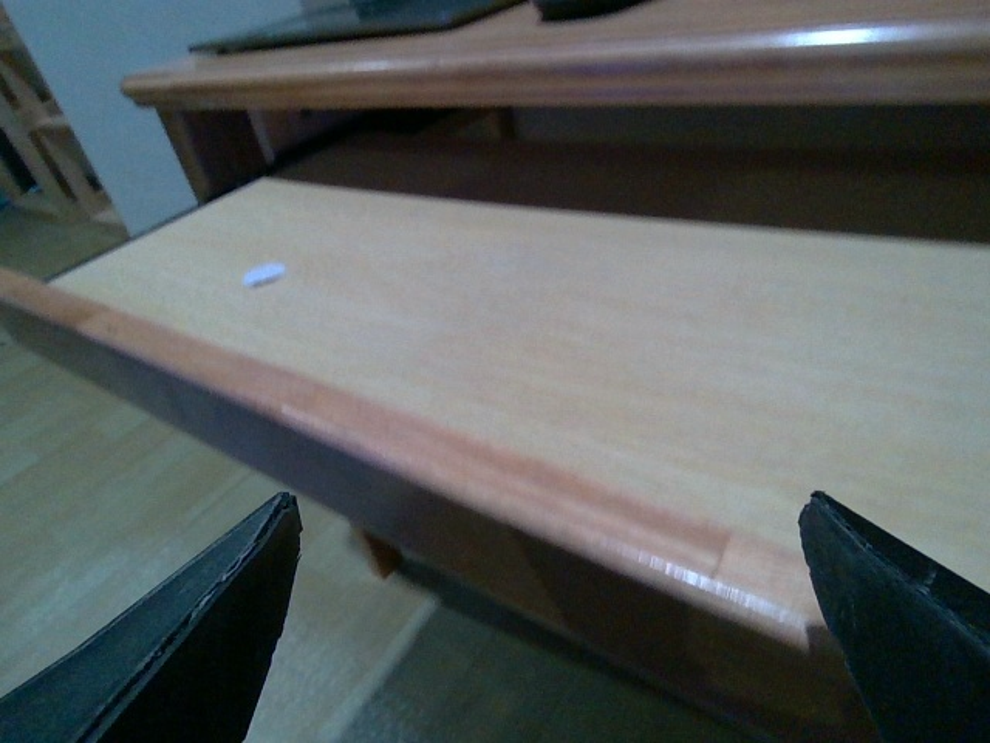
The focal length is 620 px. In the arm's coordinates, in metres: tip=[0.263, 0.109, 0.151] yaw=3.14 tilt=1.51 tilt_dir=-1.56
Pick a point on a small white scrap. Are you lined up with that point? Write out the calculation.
Small white scrap: pixel (265, 274)
Going straight down, the gripper lands at: (572, 720)
Error right in the image: about -0.150 m
Error up in the image: about 0.255 m
Image right, in the arm's axes = (cos(yaw), sin(yaw)) = (cos(3.14), sin(3.14)) = (-1.000, 0.002)
Image up, in the arm's axes = (-sin(yaw), cos(yaw)) = (-0.002, -1.000)
Move = error right * image right + error up * image up = -0.150 * (-1.000, 0.002) + 0.255 * (-0.002, -1.000) = (0.149, -0.255) m
Goal = tip + move = (0.263, 0.109) + (0.149, -0.255) = (0.412, -0.146) m
Distance to move = sqrt(0.149^2 + (-0.255)^2) = 0.295 m
Lined up (within 0.02 m)? 0.295 >= 0.02, so no
